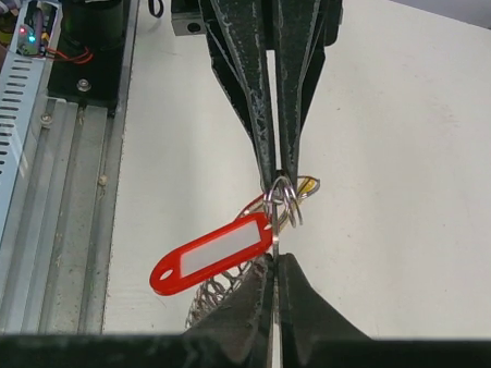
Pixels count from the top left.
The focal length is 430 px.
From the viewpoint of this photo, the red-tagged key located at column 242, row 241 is 15.2 centimeters away.
